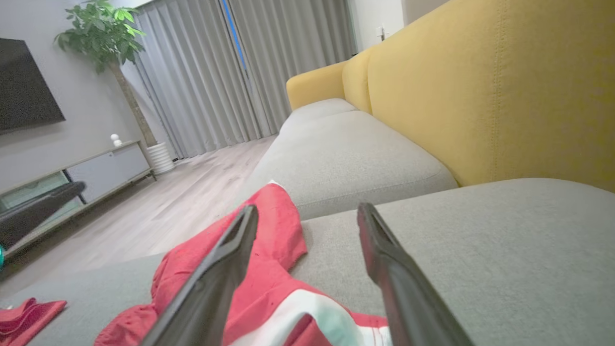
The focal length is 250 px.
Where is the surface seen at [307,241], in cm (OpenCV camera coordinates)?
(-0.1, 9.5, 33.5)

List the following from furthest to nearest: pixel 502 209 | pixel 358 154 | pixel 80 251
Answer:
pixel 80 251 > pixel 358 154 > pixel 502 209

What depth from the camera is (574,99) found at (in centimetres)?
41.2

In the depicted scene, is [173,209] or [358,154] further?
[173,209]

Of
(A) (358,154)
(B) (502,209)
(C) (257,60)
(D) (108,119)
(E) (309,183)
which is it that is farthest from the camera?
(C) (257,60)

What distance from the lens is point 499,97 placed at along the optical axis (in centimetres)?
44.0

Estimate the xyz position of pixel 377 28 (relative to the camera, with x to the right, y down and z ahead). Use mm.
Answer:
(582, -1208, 2166)

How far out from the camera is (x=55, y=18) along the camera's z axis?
2.450 m

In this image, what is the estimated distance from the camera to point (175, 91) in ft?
11.732

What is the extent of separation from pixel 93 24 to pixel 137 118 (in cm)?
99.9

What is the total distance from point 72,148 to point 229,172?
156.1 cm

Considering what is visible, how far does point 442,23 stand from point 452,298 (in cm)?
60.0

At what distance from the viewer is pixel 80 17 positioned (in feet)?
8.212

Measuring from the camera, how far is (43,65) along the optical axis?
2219mm

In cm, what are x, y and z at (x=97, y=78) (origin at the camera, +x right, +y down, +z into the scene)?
(-238.9, -107.3, 279.2)

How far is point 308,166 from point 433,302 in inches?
24.49

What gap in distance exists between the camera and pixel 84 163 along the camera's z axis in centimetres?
202.1

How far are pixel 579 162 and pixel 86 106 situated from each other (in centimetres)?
360.6

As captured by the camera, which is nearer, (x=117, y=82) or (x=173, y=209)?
(x=173, y=209)

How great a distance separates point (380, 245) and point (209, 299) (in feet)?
0.179

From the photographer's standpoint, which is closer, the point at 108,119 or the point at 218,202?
the point at 218,202

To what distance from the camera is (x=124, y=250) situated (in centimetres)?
135.1

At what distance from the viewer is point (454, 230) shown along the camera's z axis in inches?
11.23
